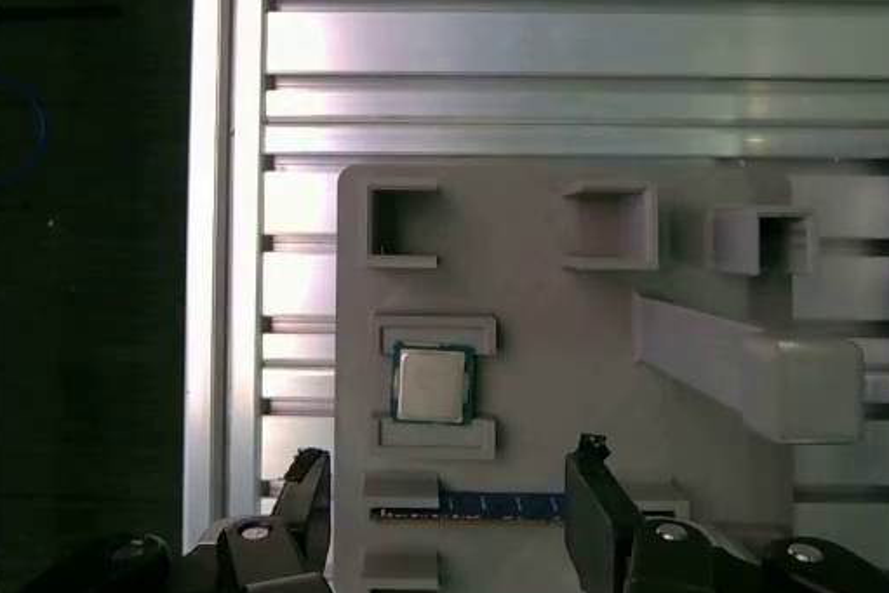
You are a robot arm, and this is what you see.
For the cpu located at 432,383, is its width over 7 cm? no
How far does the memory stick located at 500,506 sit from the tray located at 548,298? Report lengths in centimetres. Looks like 9.8 cm.
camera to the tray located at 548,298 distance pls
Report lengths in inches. Close to 13.0 in.
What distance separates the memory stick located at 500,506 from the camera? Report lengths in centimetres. 31.2 cm from the camera.
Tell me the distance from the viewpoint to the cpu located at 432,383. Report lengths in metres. Estimated at 0.315 m.
